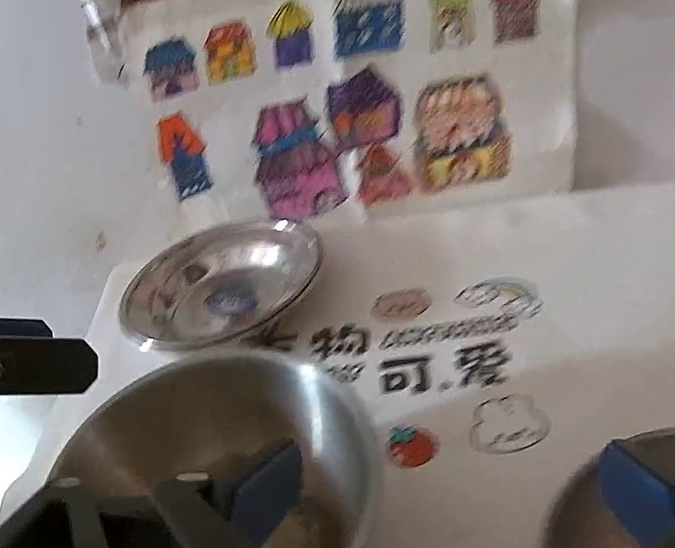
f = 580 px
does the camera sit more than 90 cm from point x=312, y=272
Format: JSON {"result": false}
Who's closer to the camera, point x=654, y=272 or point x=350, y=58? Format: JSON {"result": "point x=654, y=272"}
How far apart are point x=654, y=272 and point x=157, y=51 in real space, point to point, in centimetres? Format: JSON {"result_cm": 43}
